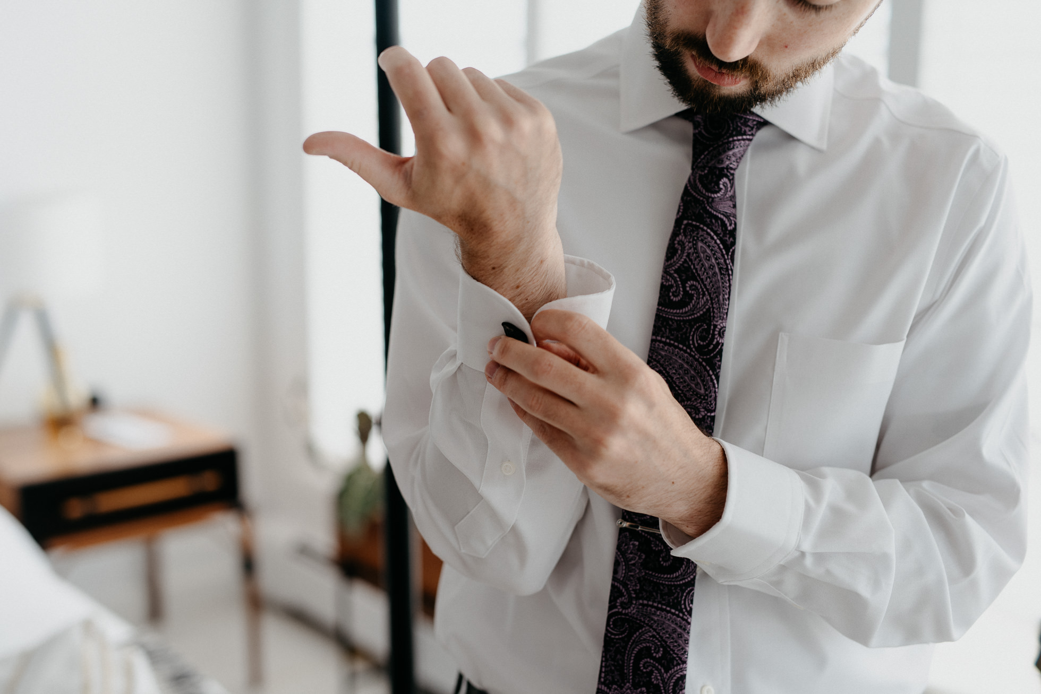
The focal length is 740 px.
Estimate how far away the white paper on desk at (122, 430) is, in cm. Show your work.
Edges: (84, 418), (170, 442)
Physical size ≈ 27.9 cm
Apparent size = sqrt((170 - 84)^2 + (442 - 418)^2) = 89 px
Depth = focal length * physical size / apparent size = 740 * 27.9 / 89 = 232.0 cm
